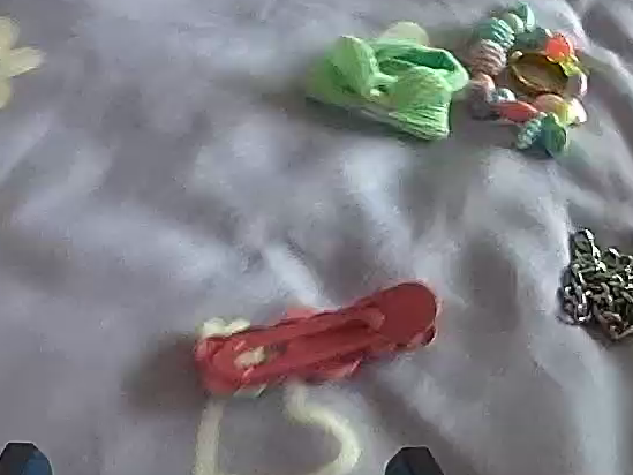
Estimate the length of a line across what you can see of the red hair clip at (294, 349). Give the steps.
Actual span ≈ 6.0 cm
Endpoints: (199, 374), (436, 314)
Span in the image = √((436 − 199)² + (374 − 314)²) = 244 px
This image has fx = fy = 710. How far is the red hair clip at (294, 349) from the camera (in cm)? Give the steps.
Distance = focal length × actual span / span in the image = 710 × 6.0 / 244 = 17.5 cm
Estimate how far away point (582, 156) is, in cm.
21.0
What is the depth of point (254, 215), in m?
0.19
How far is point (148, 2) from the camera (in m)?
0.23
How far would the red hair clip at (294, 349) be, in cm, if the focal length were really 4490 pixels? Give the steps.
Distance = focal length × actual span / span in the image = 4490 × 6.0 / 244 = 110.4 cm
